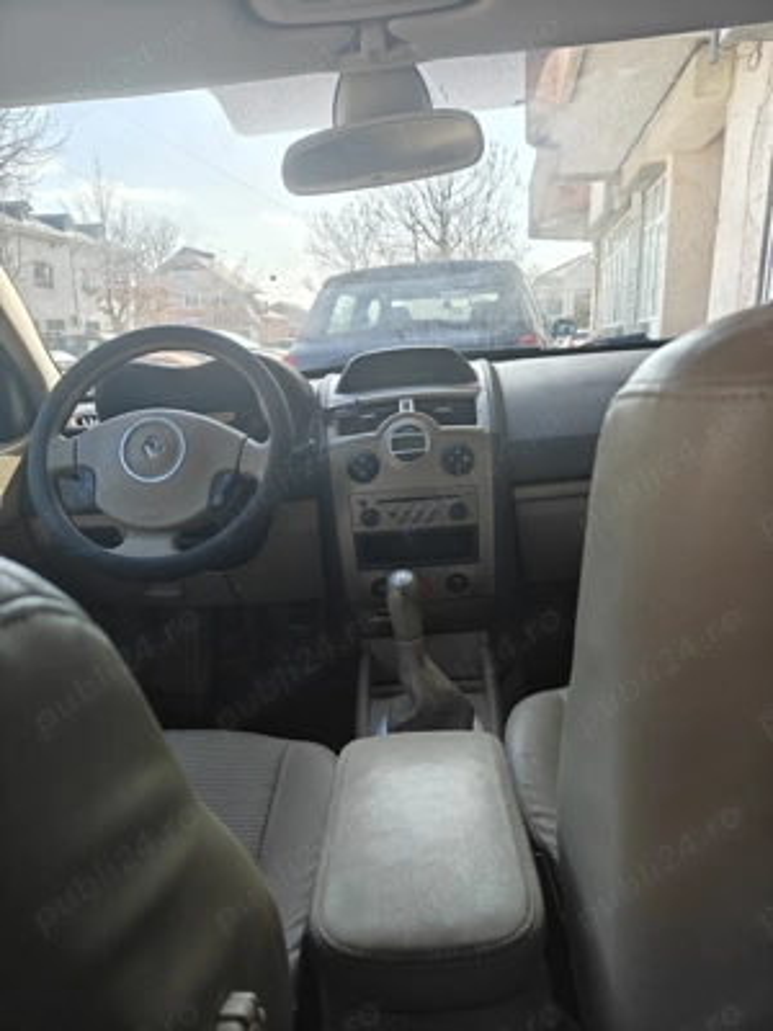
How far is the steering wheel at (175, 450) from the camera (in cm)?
102.7
